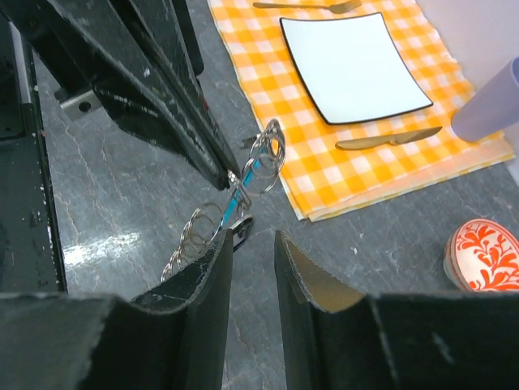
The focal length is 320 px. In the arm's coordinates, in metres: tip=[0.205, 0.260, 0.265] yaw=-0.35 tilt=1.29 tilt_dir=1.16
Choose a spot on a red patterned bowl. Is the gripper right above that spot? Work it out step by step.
Red patterned bowl: pixel (482, 249)
Spot straight below the gripper: (209, 298)
Offset right in the image ~ 0.384 m
Offset up in the image ~ 0.069 m
Image right, in the arm's axes = (cos(yaw), sin(yaw)) = (cos(-0.35), sin(-0.35)) = (0.939, -0.343)
Image up, in the arm's axes = (-sin(yaw), cos(yaw)) = (0.343, 0.939)
Move = offset right * image right + offset up * image up = 0.384 * (0.939, -0.343) + 0.069 * (0.343, 0.939) = (0.384, -0.067) m
Target = tip + move = (0.205, 0.260) + (0.384, -0.067) = (0.589, 0.193) m
Distance to move = sqrt(0.384**2 + (-0.067)**2) = 0.390 m
Lined up (within 0.02 m)? 0.390 >= 0.02, so no
